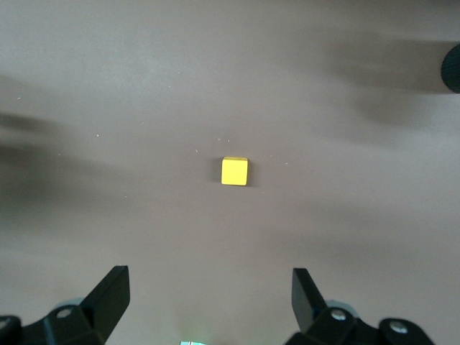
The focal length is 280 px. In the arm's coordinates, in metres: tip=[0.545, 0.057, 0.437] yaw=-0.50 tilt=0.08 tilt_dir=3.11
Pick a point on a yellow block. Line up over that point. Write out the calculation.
Yellow block: at (234, 170)
Where the gripper would land: (238, 173)
Offset right in the image ≈ -0.008 m
Offset up in the image ≈ 0.006 m
Image right, in the arm's axes = (cos(yaw), sin(yaw)) = (cos(-0.50), sin(-0.50)) = (0.878, -0.479)
Image up, in the arm's axes = (-sin(yaw), cos(yaw)) = (0.479, 0.878)
Move = offset right × image right + offset up × image up = -0.008 × (0.878, -0.479) + 0.006 × (0.479, 0.878) = (-0.004, 0.009) m
Target = tip + move = (0.545, 0.057) + (-0.004, 0.009) = (0.541, 0.066) m
Length of the move = √((-0.004)² + 0.009²) = 0.010 m
Lined up before moving (within 0.02 m)? 0.010 < 0.02, so yes
